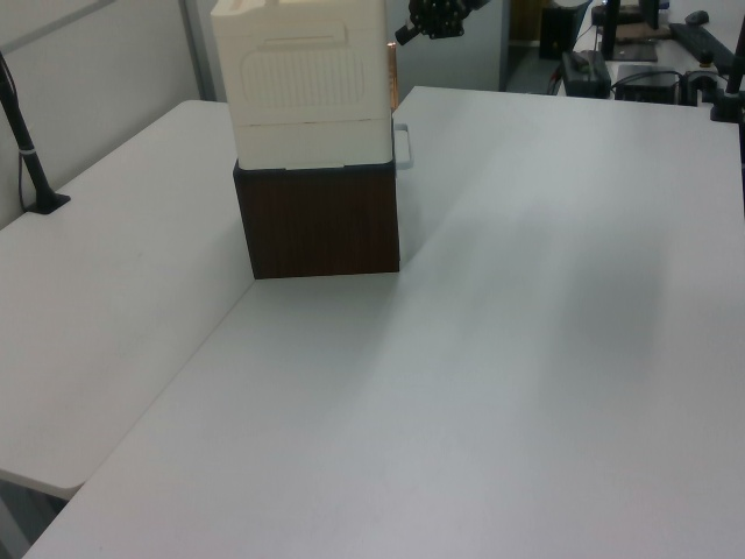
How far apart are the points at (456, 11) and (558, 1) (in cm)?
17.2
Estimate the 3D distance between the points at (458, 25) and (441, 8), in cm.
6.1
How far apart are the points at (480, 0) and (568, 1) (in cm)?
14.4
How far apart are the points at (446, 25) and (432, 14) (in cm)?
5.5
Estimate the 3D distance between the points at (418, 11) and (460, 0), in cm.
6.8
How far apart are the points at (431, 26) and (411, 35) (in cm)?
3.5
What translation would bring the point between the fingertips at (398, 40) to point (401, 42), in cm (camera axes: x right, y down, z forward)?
0.4, 0.6, -0.7
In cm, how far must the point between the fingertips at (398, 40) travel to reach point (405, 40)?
1.5
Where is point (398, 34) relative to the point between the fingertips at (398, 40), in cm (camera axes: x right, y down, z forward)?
-0.1, -0.4, -1.6
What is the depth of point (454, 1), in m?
1.13
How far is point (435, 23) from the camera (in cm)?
114.8
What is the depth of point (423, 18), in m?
1.14
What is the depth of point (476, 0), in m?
1.10
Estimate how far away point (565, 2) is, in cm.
102.8
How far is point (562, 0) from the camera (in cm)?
102.3
